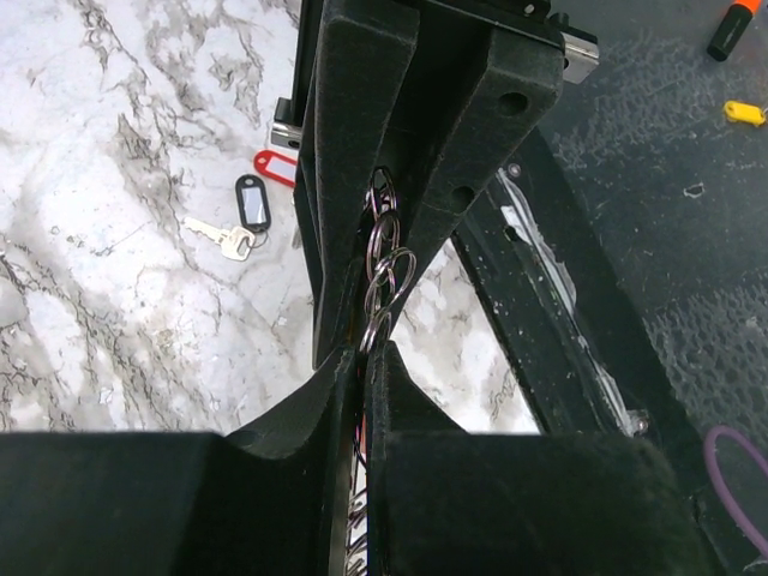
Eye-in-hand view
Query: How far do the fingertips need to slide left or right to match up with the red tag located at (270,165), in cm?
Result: Left: 8.3 centimeters.
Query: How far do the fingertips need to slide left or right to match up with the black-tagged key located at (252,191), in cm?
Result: Left: 9.5 centimeters.
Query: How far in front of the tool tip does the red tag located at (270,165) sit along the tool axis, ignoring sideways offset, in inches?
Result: 9.1 inches.
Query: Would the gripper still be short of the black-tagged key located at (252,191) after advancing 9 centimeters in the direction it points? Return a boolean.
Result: True
